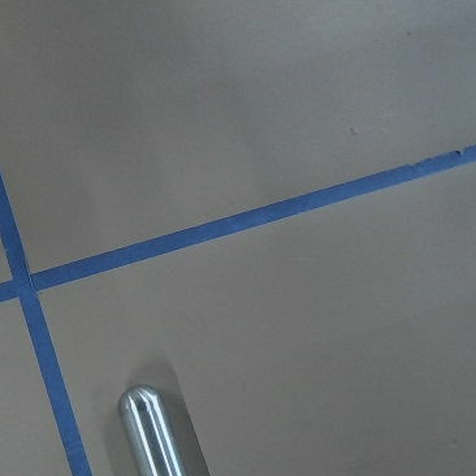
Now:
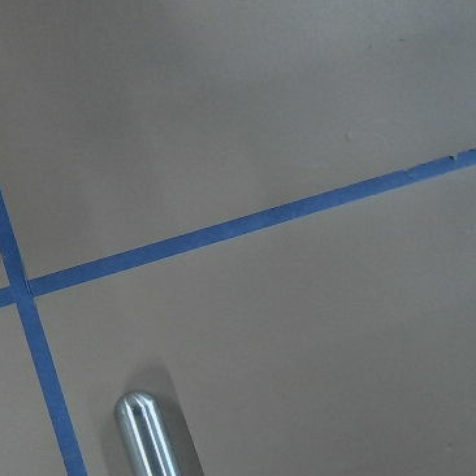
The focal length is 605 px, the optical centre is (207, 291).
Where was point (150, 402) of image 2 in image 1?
[154, 397]
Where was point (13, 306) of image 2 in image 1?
[16, 300]
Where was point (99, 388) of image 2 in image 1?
[102, 382]
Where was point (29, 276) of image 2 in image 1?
[32, 269]
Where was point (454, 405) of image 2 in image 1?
[459, 401]
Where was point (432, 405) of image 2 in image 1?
[437, 401]
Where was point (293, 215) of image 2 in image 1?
[298, 209]
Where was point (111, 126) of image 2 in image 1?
[115, 119]
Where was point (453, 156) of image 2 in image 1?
[459, 151]
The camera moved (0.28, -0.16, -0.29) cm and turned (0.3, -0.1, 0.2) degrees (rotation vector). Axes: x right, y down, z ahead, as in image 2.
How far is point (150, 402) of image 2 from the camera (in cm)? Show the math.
Match in image 1: (154, 397)
Lens distortion: small
Corrected for the turn = (154, 397) rotated by (-0.3, 0.1, -0.2) degrees = (155, 400)
Disparity in x = 155 - 150 = 5 px, too small to triangulate
Depth: about 32.7 cm
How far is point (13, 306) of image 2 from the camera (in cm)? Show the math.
Match in image 1: (16, 300)
Lens distortion: small
Corrected for the turn = (16, 300) rotated by (-0.3, 0.1, -0.2) degrees = (17, 304)
Disparity in x = 17 - 13 = 4 px, too small to triangulate
Depth: about 32.8 cm
